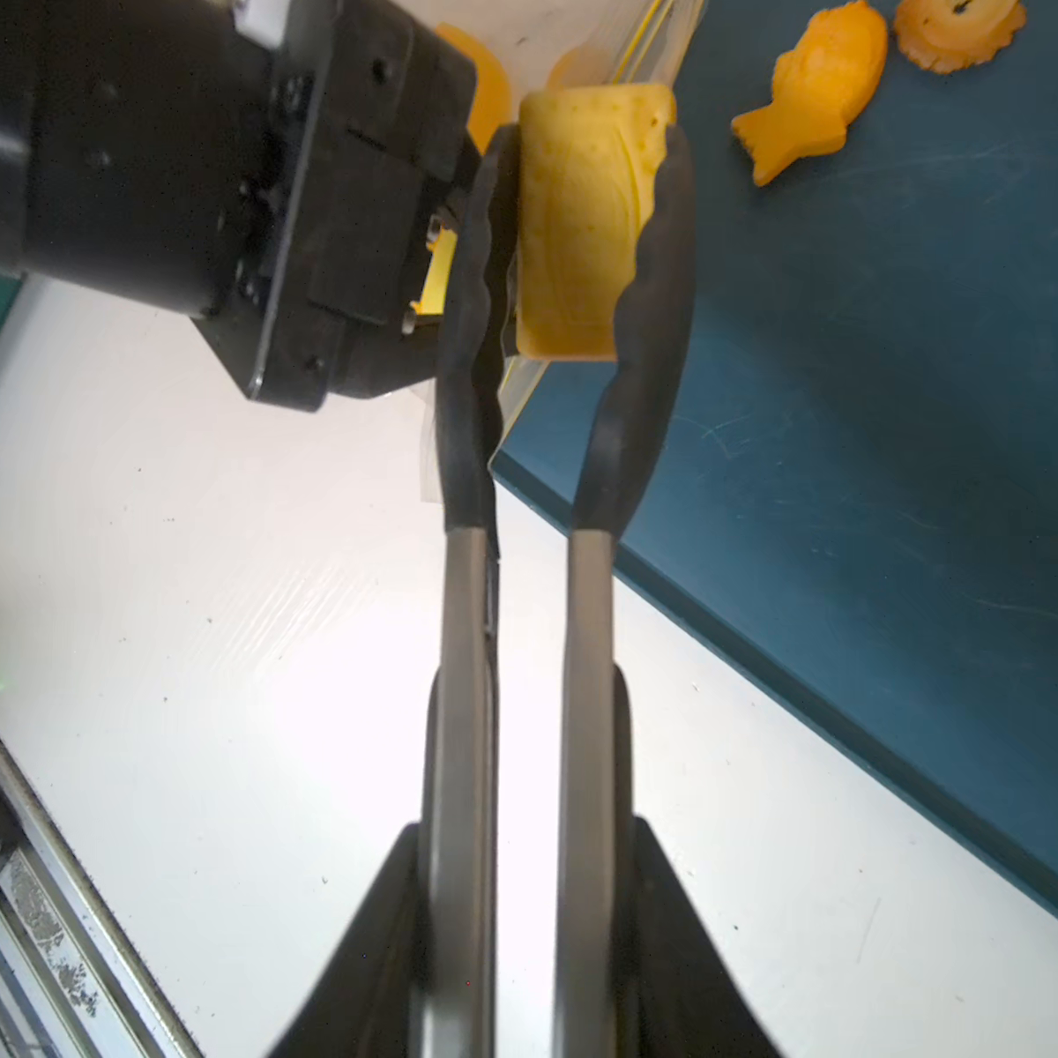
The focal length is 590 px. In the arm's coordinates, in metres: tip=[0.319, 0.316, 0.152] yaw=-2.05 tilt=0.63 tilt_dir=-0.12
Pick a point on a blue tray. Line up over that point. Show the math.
Blue tray: at (996, 504)
Where the gripper would land: (515, 857)
Gap right in the picture ≈ 0.132 m
Gap up in the picture ≈ 0.067 m
Picture right, in the arm's axes = (cos(yaw), sin(yaw)) = (cos(-2.05), sin(-2.05)) = (-0.461, -0.887)
Picture up, in the arm's axes = (-sin(yaw), cos(yaw)) = (0.887, -0.461)
Move = gap right × picture right + gap up × picture up = 0.132 × (-0.461, -0.887) + 0.067 × (0.887, -0.461) = (-0.001, -0.148) m
Goal = tip + move = (0.319, 0.316) + (-0.001, -0.148) = (0.318, 0.168) m
Distance to move = √((-0.001)² + (-0.148)²) = 0.148 m
Lined up already (within 0.02 m)? 0.148 ≥ 0.02, so no
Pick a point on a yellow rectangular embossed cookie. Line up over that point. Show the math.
Yellow rectangular embossed cookie: at (591, 134)
Where the gripper would land: (515, 857)
Gap right in the picture ≈ 0.012 m
Gap up in the picture ≈ 0.127 m
Picture right, in the arm's axes = (cos(yaw), sin(yaw)) = (cos(-2.05), sin(-2.05)) = (-0.461, -0.887)
Picture up, in the arm's axes = (-sin(yaw), cos(yaw)) = (0.887, -0.461)
Move = gap right × picture right + gap up × picture up = 0.012 × (-0.461, -0.887) + 0.127 × (0.887, -0.461) = (0.107, -0.069) m
Goal = tip + move = (0.319, 0.316) + (0.107, -0.069) = (0.426, 0.247) m
Distance to move = √(0.107² + (-0.069)²) = 0.127 m
Lined up already (within 0.02 m)? 0.127 ≥ 0.02, so no
